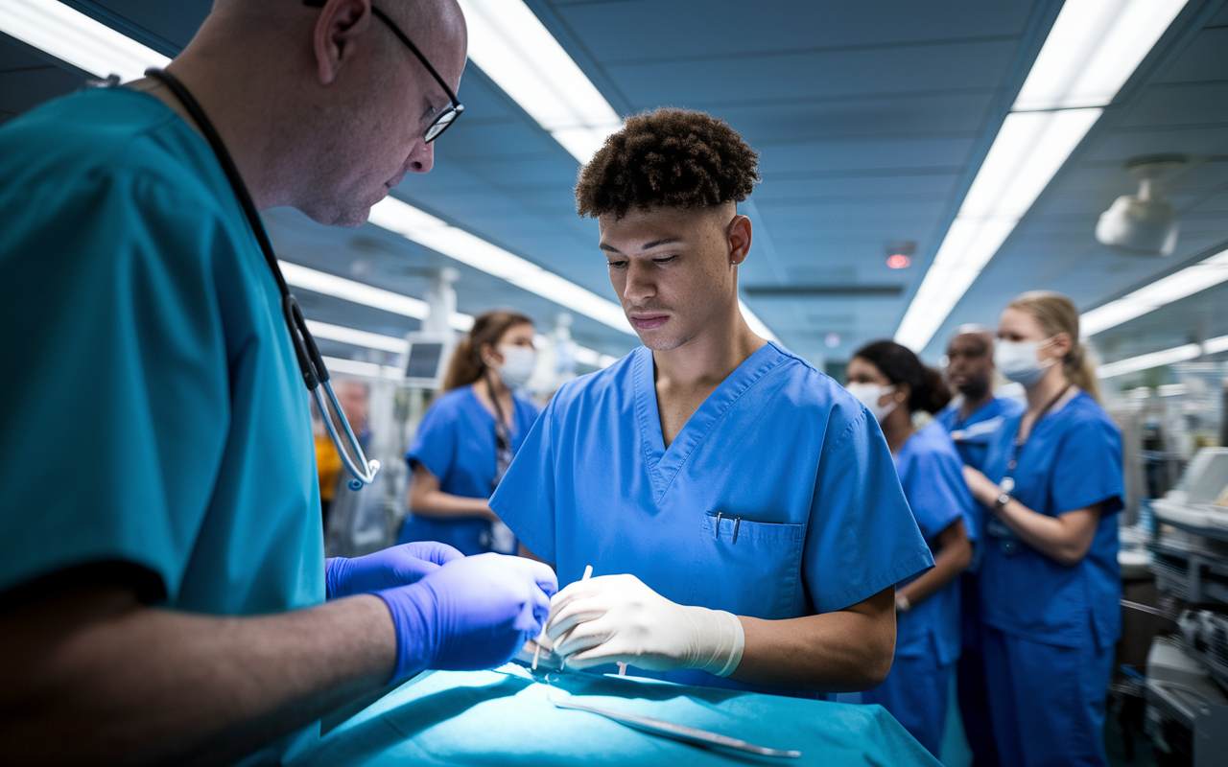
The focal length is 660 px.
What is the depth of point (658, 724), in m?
0.811
